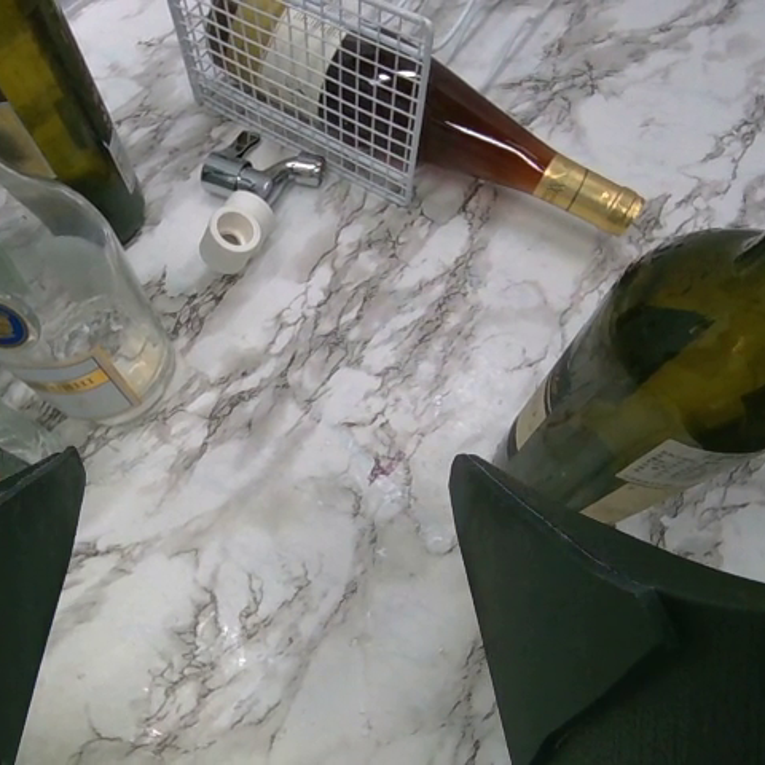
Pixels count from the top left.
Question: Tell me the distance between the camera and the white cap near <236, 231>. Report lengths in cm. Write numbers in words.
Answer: forty-one centimetres

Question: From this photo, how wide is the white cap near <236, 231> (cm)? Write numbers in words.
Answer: four centimetres

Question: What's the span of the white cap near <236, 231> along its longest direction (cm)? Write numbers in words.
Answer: six centimetres

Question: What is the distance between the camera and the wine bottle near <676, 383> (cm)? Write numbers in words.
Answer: nineteen centimetres

